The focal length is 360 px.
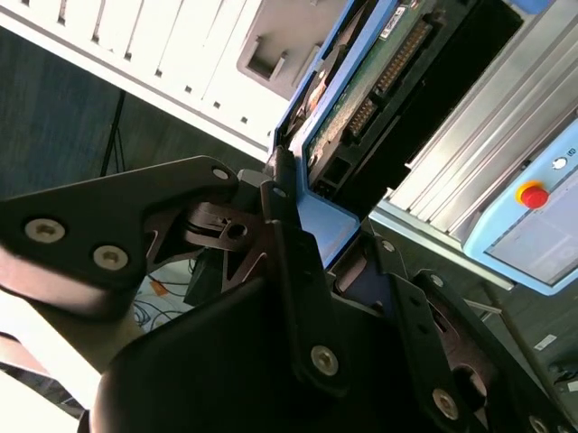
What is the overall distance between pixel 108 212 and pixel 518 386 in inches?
4.32

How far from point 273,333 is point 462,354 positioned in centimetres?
6.5

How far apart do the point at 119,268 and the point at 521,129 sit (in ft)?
1.778

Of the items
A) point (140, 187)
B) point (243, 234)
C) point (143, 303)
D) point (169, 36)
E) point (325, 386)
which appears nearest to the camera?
point (325, 386)

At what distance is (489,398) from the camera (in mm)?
93

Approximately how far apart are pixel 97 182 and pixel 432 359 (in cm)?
8.9

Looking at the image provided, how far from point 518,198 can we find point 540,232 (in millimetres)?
87

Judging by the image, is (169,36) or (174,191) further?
(169,36)

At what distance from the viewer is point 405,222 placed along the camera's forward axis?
0.554 m

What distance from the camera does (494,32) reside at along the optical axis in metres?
0.103

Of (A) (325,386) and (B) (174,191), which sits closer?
(A) (325,386)

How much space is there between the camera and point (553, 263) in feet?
1.801

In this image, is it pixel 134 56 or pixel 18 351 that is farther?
pixel 134 56

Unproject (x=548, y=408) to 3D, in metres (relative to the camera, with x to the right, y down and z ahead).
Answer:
(0.066, 0.049, 0.090)

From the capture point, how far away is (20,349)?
3.05 inches

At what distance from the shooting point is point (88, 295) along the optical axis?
6.5 centimetres

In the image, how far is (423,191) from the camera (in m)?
0.522

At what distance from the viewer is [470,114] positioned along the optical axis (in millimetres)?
461

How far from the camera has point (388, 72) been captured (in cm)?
11.4

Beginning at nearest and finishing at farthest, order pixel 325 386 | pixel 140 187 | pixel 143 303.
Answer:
pixel 325 386 → pixel 140 187 → pixel 143 303

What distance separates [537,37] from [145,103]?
116.4 centimetres

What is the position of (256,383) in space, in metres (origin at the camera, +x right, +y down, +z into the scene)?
(-0.006, 0.030, 0.063)

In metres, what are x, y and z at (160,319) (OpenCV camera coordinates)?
(-0.592, 0.493, 1.653)
